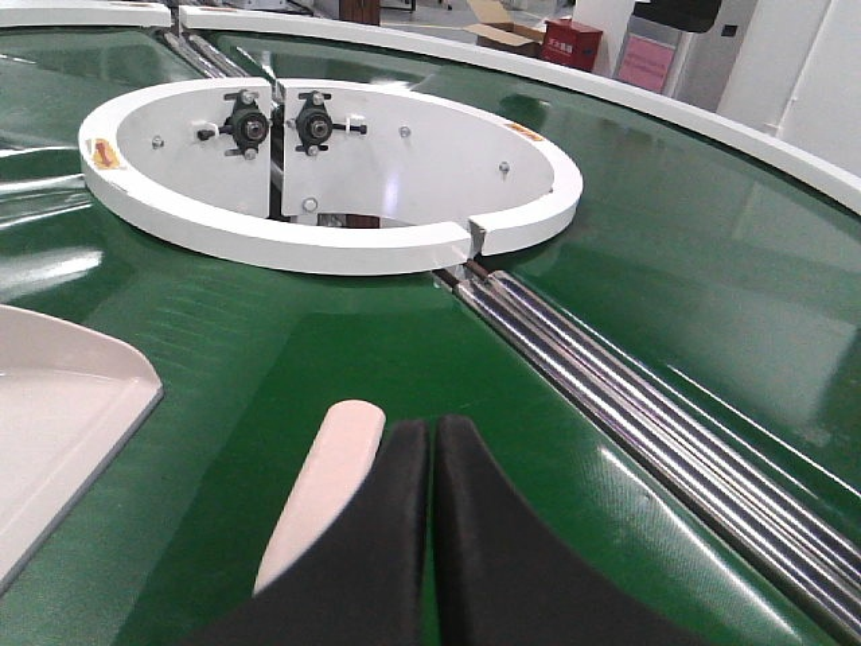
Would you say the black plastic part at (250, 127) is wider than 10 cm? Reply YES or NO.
NO.
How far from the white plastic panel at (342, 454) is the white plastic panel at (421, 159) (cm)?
Approximately 84 cm.
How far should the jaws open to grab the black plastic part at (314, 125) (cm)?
Approximately 6 cm.
